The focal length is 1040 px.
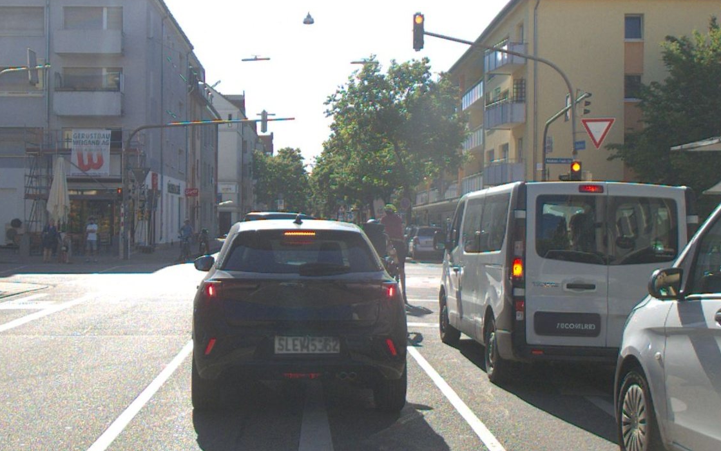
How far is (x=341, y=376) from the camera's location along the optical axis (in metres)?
8.45

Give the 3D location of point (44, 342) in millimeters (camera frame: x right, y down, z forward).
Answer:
(-4134, 1457, 13379)

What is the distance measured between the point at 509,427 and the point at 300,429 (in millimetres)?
1652

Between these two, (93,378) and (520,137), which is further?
(520,137)

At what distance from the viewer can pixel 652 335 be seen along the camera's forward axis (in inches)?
261

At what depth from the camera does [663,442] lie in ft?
21.0

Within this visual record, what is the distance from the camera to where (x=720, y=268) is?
6023 mm

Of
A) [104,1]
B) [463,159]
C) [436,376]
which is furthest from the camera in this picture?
[463,159]

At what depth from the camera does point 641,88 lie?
4767 cm

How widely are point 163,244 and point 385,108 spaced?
14.1m

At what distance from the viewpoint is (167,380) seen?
10061 millimetres

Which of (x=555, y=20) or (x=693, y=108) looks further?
(x=555, y=20)

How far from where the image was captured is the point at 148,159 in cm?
5062

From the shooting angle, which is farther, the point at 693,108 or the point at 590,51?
the point at 590,51

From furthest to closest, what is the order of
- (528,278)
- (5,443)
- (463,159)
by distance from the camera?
(463,159) → (528,278) → (5,443)

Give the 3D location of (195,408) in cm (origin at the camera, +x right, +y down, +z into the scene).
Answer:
(-133, 141, 831)

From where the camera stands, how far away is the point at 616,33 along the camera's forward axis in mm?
51234

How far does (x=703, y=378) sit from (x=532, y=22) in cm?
4683

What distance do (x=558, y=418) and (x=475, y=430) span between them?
41.6 inches

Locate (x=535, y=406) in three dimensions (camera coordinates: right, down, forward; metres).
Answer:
(1.51, 1.49, 9.15)

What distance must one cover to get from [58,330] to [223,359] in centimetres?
761

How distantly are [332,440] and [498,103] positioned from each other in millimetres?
52688

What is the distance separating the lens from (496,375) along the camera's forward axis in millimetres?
10636
